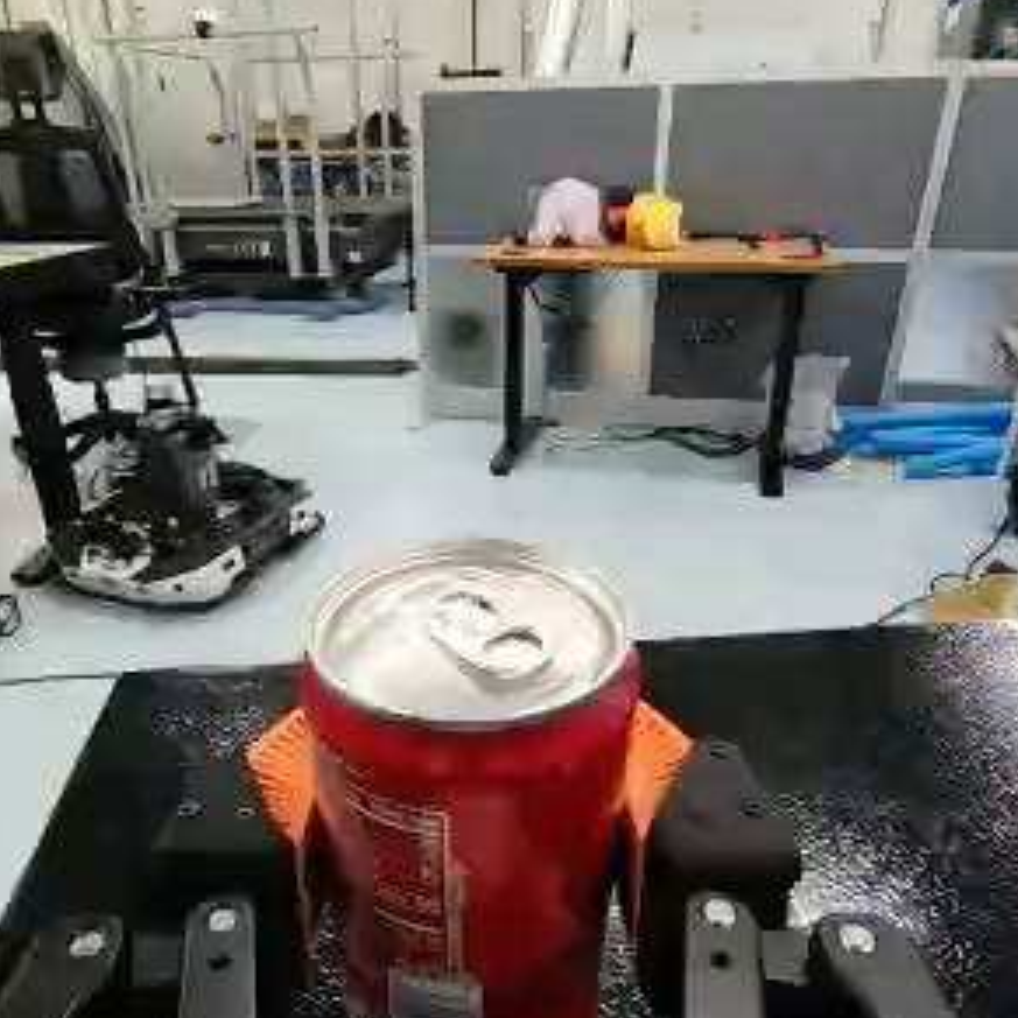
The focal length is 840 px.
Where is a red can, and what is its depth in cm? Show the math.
Position in the image: (474, 669)
Edges: (321, 804), (615, 843)
Size in pixels = √((615 - 321)² + (843 - 804)²) = 297 px
Real size ≈ 5.1 cm
Distance = focal length · real size / size in pixels = 840 · 5.1 / 297 = 14.4 cm
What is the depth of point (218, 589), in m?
2.04
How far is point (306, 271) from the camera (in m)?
5.44
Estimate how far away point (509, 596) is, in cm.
14.9
